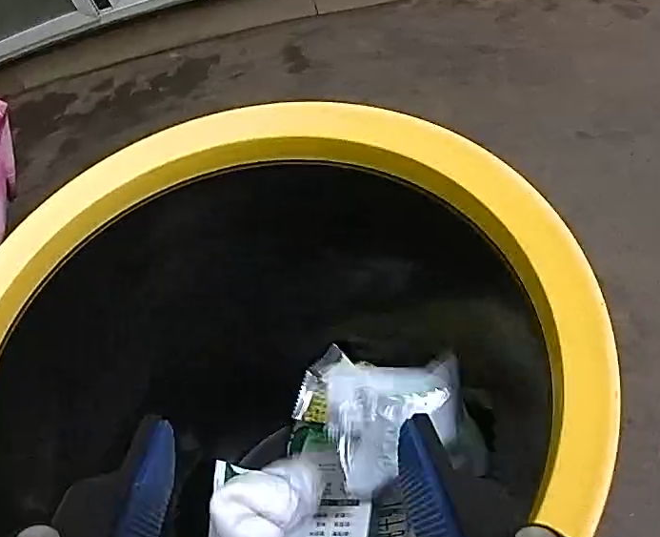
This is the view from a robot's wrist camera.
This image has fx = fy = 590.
What is the distance between the camera and the yellow-rimmed bin at pixel (578,270)? Answer in centimeters. A rough figure will do. Tell me briefly. It's 18 centimeters away.
Guess how far the white wad at pixel (259,508) is from the lens. Answer in centimeters. A rough figure will do. Tell me briefly. 31 centimeters, roughly.
Pixel (414,158) is how far from the camera? Answer in centimeters. A rough figure will do. Tell me briefly. 24 centimeters from the camera.
For my depth test, please say which of pixel (233,53) and pixel (472,534) is the farther object. Tell me briefly. It's pixel (233,53).
Give the depth of pixel (277,347) relative to the camera. Answer in centimeters. A rough figure will do. Tell me briefly. Depth: 37 centimeters.
Estimate the distance from the camera to pixel (446,246). Answer in centimeters. A rough figure will do. Tell me briefly. Somewhere near 25 centimeters.
How far does the camera sit from pixel (495,271)? Answer in centimeters. A rough figure will do. Tell me briefly. Estimated at 23 centimeters.
Tell me how far into the scene pixel (510,334) sits, measured from the camera. Answer in centimeters. A rough figure will do. Tell me briefly. About 23 centimeters.
